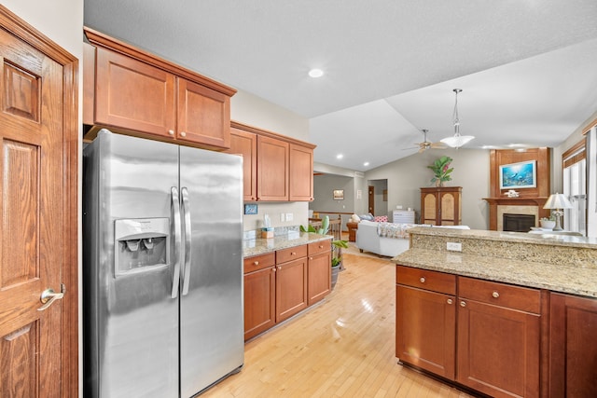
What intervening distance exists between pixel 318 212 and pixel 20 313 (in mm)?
10837

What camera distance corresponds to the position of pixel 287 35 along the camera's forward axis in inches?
77.8

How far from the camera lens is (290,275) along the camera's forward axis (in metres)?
2.90

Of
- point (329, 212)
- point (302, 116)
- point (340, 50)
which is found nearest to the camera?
point (340, 50)

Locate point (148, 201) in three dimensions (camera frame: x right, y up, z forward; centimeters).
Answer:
(-89, -2, 156)

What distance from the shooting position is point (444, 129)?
677 centimetres

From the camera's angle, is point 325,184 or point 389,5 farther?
point 325,184

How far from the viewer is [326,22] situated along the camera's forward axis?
5.98ft

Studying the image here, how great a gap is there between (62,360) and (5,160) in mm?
1005

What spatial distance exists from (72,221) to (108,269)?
1.04 feet

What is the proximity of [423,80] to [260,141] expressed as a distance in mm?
1842

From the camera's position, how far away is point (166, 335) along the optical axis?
1643 mm

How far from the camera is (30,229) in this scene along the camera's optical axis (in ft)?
3.91

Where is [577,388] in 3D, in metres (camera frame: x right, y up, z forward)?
(1.57, -1.07, 1.49)

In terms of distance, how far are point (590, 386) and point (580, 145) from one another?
471 cm

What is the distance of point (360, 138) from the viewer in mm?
7324

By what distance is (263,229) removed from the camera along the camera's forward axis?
3229mm

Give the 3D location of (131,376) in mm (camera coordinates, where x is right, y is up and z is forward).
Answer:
(-951, -1007, 1500)

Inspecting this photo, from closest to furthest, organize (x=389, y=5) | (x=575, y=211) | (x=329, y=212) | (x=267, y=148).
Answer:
(x=389, y=5) → (x=267, y=148) → (x=575, y=211) → (x=329, y=212)

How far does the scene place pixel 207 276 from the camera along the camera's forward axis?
1854 mm

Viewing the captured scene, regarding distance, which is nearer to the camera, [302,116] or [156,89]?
[156,89]

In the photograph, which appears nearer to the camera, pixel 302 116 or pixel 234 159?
pixel 234 159

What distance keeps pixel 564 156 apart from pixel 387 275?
4.77m
